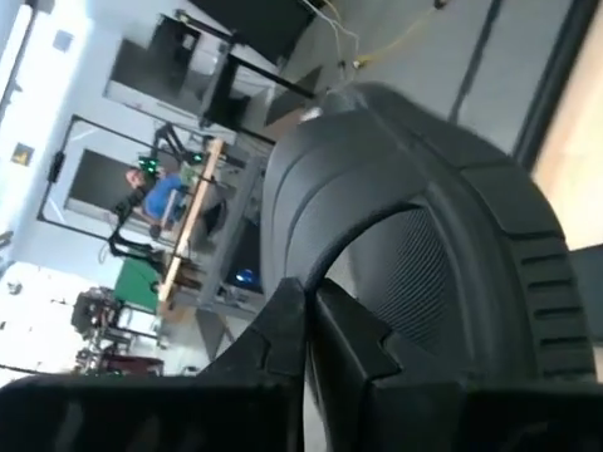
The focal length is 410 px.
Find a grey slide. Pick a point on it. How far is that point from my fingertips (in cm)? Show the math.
Where the fingertips would meet: pixel (307, 301), depth ≈ 11.0 cm
Grey slide: pixel (390, 187), depth ≈ 11.1 cm
Ahead = object depth − fingertip depth = 11.1 − 11.0 = 0.1 cm
Right of the fingertips ≈ 2.3 cm
Down from the fingertips ≈ -3.1 cm
Total distance = √(ahead² + right² + down²) = √(0.1² + 2.3² + (-3.1)²) = 3.9 cm
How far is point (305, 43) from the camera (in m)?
4.971
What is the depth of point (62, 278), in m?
4.755
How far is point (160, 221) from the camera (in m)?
3.718
